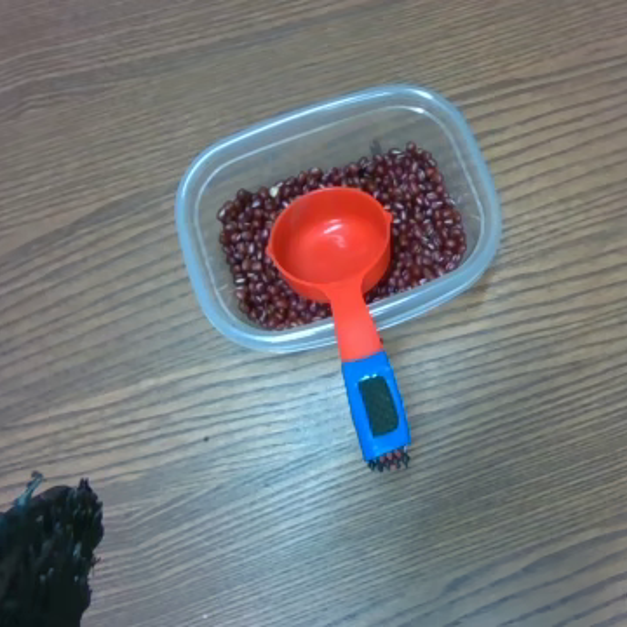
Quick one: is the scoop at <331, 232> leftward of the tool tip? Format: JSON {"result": true}
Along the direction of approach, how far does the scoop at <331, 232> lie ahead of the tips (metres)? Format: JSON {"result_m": 0.24}
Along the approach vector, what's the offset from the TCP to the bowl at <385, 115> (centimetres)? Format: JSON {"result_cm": 25}
